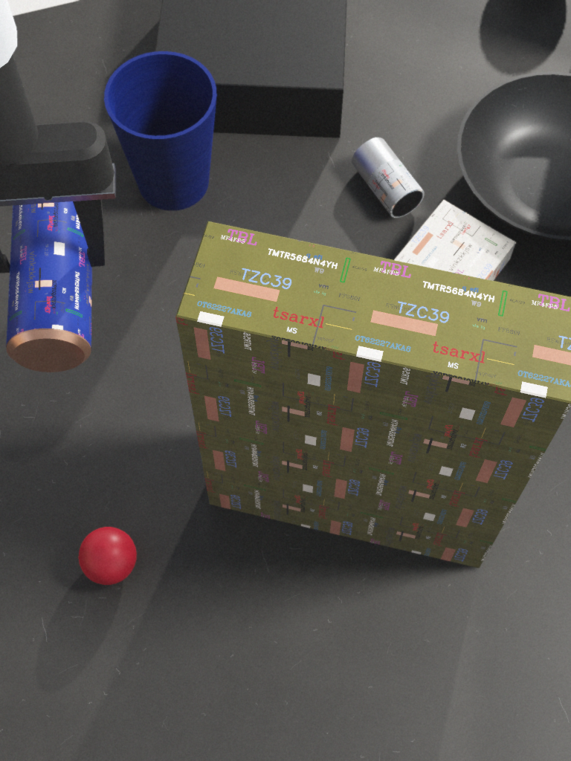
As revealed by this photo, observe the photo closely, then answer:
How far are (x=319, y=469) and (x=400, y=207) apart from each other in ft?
0.98

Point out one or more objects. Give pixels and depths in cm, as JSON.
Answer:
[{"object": "can", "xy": [48, 288], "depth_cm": 68.5}, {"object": "box", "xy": [265, 61], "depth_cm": 89.8}]

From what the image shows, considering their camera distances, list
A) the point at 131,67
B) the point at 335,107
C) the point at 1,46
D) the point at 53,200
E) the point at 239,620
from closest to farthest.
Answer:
the point at 1,46 → the point at 53,200 → the point at 239,620 → the point at 131,67 → the point at 335,107

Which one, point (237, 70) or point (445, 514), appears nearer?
point (445, 514)

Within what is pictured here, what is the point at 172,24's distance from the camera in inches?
36.04

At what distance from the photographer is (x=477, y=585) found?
0.77 m

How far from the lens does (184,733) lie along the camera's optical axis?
0.72 meters

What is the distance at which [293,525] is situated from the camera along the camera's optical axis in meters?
0.79

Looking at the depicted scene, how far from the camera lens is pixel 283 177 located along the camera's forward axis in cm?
92.3

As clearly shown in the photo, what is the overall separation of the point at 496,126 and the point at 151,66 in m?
0.30

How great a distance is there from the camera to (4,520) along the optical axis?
78.9 centimetres

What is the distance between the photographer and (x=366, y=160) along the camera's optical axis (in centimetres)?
89.6

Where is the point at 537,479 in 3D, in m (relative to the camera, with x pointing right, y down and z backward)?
(0.187, 0.073, -0.803)

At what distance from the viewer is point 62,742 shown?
2.365 feet

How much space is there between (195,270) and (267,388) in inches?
3.14

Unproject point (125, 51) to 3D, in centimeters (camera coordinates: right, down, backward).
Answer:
(-14.5, -29.8, -98.5)

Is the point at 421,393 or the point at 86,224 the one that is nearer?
the point at 421,393

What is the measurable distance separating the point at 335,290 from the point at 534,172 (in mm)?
435
